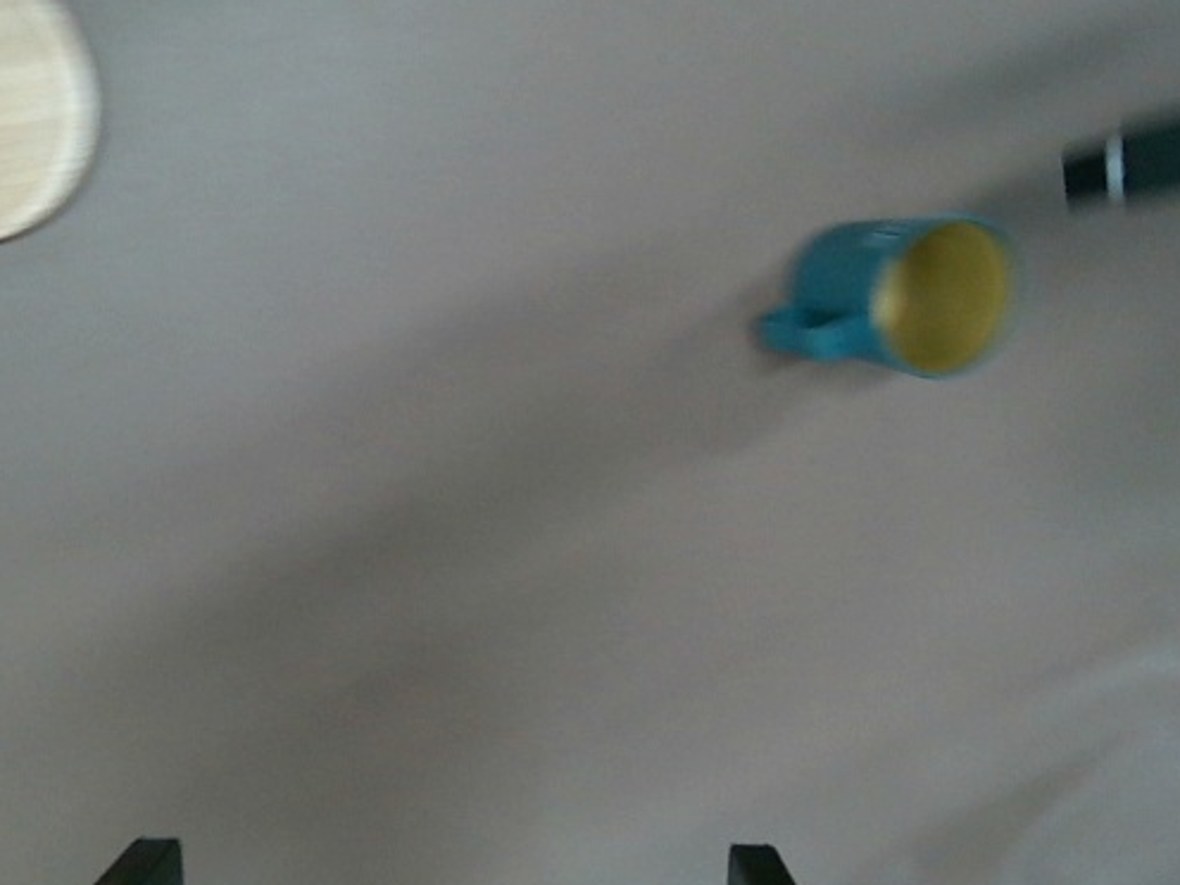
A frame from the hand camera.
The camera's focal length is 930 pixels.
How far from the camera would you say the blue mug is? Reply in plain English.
The blue mug sits 50.4 cm from the camera.
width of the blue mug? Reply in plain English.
The blue mug has a width of 7.3 cm.
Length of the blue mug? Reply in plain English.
The true length of the blue mug, not its pixel size, is 11.1 cm.
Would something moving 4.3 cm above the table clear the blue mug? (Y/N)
N.
